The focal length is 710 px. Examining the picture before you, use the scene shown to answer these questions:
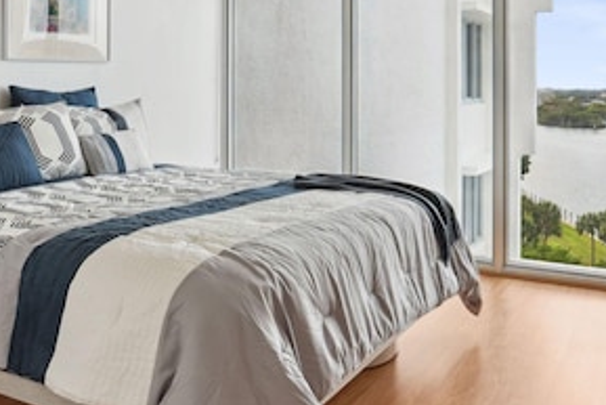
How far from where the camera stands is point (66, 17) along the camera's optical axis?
417 cm

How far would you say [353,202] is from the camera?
9.68 ft

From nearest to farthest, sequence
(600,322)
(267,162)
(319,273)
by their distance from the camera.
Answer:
(319,273), (600,322), (267,162)

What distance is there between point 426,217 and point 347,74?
7.55 ft

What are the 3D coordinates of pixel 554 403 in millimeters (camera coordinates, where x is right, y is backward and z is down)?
(943, -2787, 743)

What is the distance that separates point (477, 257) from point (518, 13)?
5.39ft

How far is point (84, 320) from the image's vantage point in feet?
6.76

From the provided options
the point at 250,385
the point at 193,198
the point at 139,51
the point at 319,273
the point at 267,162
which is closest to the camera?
the point at 250,385

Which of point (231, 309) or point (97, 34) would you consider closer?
point (231, 309)

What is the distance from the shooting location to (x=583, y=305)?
13.3 feet

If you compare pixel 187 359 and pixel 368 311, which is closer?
pixel 187 359

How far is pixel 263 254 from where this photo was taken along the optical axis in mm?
2174

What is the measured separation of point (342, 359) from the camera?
7.48 ft

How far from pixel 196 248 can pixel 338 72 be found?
11.1 ft

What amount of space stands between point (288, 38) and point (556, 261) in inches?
101

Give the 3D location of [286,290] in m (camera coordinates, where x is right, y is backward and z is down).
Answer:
(-0.05, -2.10, 0.25)

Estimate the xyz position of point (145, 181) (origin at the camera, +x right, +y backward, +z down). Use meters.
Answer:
(-0.77, -3.47, -0.11)

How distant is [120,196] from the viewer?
3066mm

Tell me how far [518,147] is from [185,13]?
257 cm

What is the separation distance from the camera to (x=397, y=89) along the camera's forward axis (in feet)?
18.2

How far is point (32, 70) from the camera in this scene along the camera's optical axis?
4.01 metres

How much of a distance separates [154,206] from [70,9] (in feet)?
6.52

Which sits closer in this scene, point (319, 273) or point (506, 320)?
point (319, 273)
